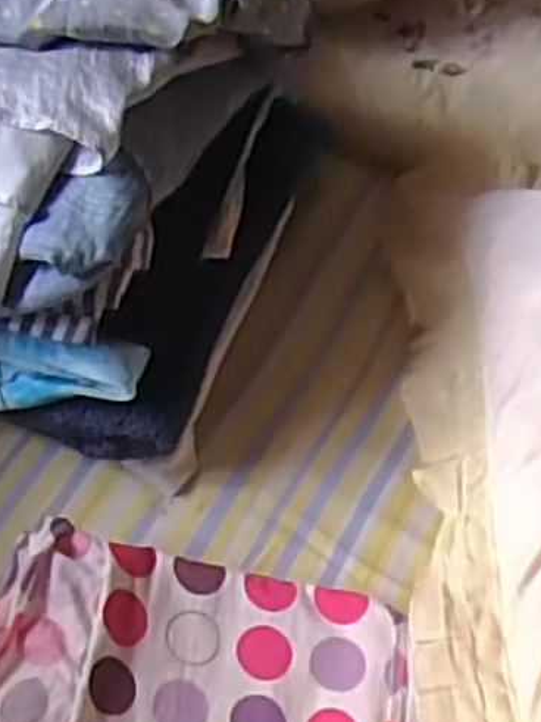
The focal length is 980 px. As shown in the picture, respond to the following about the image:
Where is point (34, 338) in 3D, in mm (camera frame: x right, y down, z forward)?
(-143, -13, 583)

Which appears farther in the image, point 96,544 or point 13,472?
point 13,472

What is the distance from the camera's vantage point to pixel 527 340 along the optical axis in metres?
0.657

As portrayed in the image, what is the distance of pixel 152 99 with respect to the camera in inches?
22.79

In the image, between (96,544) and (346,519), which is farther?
(346,519)

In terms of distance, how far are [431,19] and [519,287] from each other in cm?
33.0

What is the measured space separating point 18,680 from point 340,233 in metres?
0.431

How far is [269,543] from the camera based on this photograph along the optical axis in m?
0.639

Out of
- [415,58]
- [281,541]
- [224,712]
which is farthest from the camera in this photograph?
[415,58]

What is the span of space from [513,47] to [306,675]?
22.80 inches

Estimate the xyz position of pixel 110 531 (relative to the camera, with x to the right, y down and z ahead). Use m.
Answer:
(-0.106, 0.113, 0.646)

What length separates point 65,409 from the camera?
616mm

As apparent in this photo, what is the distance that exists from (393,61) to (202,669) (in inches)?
21.85

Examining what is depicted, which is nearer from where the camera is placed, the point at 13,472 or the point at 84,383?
the point at 84,383

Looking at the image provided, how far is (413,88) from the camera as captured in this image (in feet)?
2.832

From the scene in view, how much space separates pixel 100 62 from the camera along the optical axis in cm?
57.0

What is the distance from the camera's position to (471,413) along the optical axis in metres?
0.661

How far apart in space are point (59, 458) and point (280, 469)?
152mm

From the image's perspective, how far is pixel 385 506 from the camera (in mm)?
659

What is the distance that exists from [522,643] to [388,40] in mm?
554

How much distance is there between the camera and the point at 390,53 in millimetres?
873

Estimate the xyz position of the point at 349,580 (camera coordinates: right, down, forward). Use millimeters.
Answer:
(49, 139, 637)

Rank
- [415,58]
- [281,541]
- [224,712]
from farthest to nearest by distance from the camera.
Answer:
[415,58] > [281,541] > [224,712]
